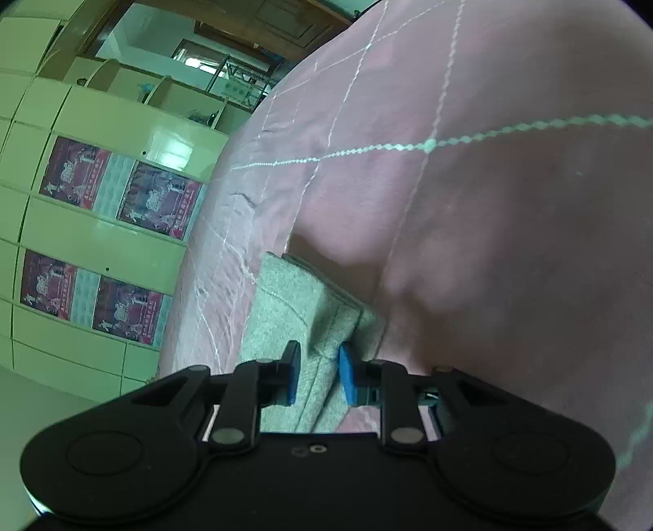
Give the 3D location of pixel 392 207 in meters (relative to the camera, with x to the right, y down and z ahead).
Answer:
(0.041, -0.041, 0.168)

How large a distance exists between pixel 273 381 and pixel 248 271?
28.5 centimetres

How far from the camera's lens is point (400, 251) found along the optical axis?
0.505 ft

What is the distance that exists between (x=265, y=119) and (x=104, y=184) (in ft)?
5.024

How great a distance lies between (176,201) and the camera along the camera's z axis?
1.703 metres

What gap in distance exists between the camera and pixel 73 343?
60.95 inches

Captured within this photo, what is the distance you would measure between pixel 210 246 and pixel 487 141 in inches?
25.60

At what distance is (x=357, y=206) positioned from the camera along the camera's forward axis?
7.87 inches

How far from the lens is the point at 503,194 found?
106 millimetres

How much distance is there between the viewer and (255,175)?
47.7 cm

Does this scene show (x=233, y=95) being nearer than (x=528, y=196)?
No

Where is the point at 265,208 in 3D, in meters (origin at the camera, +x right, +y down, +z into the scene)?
(-0.072, -0.090, 0.381)

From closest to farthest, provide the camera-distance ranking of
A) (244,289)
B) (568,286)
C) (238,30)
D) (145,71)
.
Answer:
(568,286) < (244,289) < (145,71) < (238,30)

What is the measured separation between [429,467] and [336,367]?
10.5 centimetres

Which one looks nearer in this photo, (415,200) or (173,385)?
(173,385)

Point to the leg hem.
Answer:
[293,311]

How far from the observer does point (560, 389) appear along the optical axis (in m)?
0.070

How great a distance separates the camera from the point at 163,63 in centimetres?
302.6
